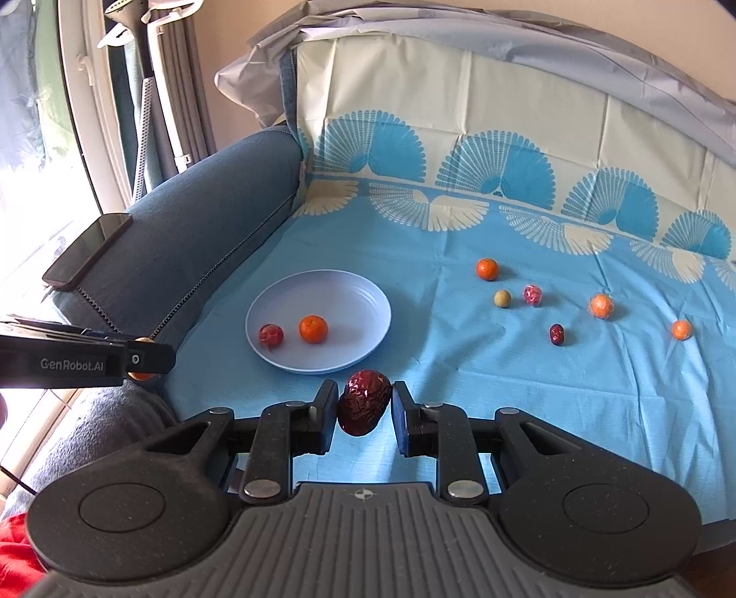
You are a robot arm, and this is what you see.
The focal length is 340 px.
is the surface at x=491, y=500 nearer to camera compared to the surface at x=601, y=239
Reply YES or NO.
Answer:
YES
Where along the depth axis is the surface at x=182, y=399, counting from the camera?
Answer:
38.0 centimeters
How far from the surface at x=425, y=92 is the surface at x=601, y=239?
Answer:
50.2 centimeters
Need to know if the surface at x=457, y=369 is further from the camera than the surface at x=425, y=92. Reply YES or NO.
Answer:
NO
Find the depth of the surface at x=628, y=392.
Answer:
35.6 centimeters
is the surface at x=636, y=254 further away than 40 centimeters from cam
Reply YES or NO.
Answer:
YES
